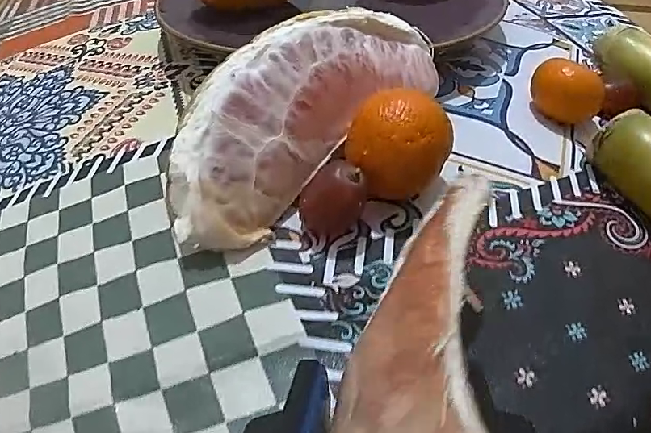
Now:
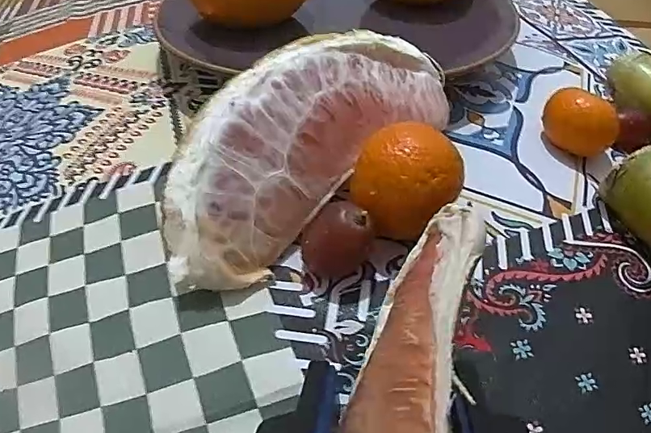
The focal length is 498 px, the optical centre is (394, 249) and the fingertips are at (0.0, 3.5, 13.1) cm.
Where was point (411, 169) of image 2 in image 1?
[402, 129]
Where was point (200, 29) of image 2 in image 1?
[200, 14]
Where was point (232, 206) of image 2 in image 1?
[232, 169]
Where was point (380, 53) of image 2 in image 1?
[371, 27]
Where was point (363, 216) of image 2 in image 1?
[356, 173]
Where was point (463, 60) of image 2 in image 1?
[452, 35]
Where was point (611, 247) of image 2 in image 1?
[598, 206]
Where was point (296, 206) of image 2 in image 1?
[294, 169]
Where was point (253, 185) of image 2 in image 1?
[253, 150]
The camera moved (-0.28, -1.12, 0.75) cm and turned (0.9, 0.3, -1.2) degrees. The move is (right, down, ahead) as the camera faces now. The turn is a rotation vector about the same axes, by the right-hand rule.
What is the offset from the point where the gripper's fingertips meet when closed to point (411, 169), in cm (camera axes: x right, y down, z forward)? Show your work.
Match in image 1: (402, 129)
Lens distortion: small
With the camera's turn undone = (402, 129) rotated by (-0.9, -0.3, 1.2) degrees = (402, 137)
Shift in y = 137 - 169 = -32 px
Pixels from centre = 137 - 249 = -112 px
Depth = (focal length · move down - pixels from centre · move ahead) / shift = (498 · (-1.12) - (-112) · 0.75) / (-32) = (-557.76 - (-84)) / (-32) = -473.76 / (-32) = 14.8 cm
Right of the camera = (x - centre x) · depth / focal length = (411 - 394) · 14.8 / 498 = 0.5 cm
Down from the camera = (y - centre y) · depth / focal length = (169 - 249) · 14.8 / 498 = -2.4 cm
Offset = (right, down, depth) - fingertips = (0.5, -2.4, 14.8) - (0.0, 3.5, 13.1) = (0.5, -5.9, 1.7) cm
Is that point where the fingertips would close? no
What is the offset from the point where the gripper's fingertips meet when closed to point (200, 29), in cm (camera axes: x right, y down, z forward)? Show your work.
Match in image 1: (200, 14)
Lens distortion: too large to triangulate
Depth by eye ≈ 22.5 cm
Right of the camera ≈ -10.0 cm
Down from the camera ≈ -11.4 cm
Offset = (right, down, depth) - fingertips = (-10.0, -11.4, 22.5) - (0.0, 3.5, 13.1) = (-10.0, -14.9, 9.4) cm
Is that point where the fingertips would close? no
